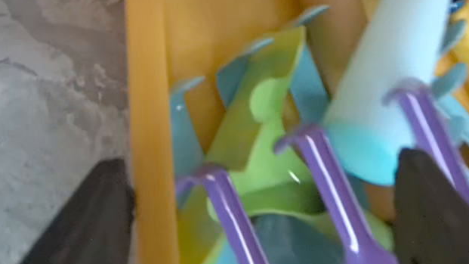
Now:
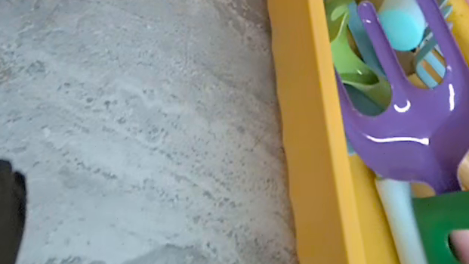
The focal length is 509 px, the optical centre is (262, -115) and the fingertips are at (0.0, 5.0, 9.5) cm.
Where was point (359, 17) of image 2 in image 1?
[292, 133]
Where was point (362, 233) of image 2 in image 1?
out of view
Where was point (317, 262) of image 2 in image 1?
out of view
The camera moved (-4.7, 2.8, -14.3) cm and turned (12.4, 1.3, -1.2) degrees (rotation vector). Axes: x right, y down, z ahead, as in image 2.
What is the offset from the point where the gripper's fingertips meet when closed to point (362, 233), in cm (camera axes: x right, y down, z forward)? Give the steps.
In image 1: out of view, so can't triangulate
Depth ≈ 26.1 cm
Right of the camera ≈ 5.2 cm
Down from the camera ≈ 16.7 cm
From the fingertips = (right, down, depth) − fingertips = (5.2, 16.7, 26.1) − (0.0, 5.0, 9.5) = (5.2, 11.7, 16.6) cm
Between the fingers? no
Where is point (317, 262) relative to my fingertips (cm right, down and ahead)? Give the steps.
In image 1: out of view, so can't triangulate
Depth ≈ 21.0 cm
Right of the camera ≈ 2.3 cm
Down from the camera ≈ 14.5 cm
From the fingertips = (right, down, depth) − fingertips = (2.3, 14.5, 21.0) − (0.0, 5.0, 9.5) = (2.3, 9.5, 11.5) cm
Between the fingers? no
